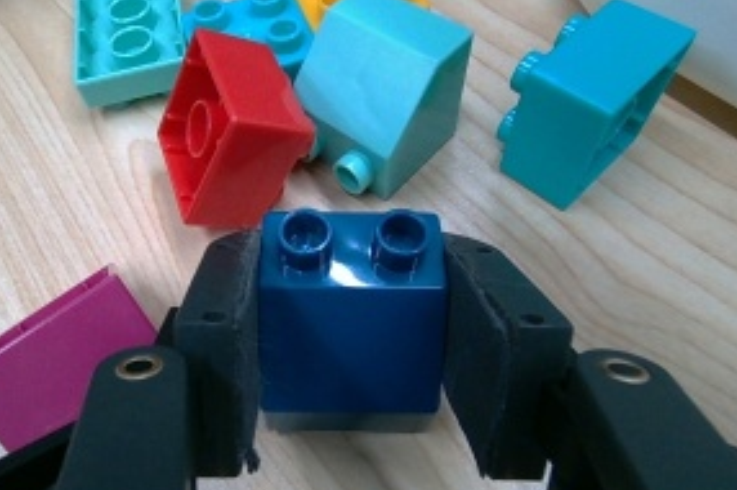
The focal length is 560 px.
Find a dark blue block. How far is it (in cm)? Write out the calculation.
Position in the image: (351, 321)
Edge pixels: (353, 212), (353, 429)
Size in pixels = 429 - 212 = 217 px
Actual size ≈ 3.7 cm
Depth = focal length × actual size / size in pixels = 560 × 3.7 / 217 = 9.5 cm
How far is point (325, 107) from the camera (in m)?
0.131
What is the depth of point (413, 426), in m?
0.094
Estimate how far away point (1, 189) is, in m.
0.153
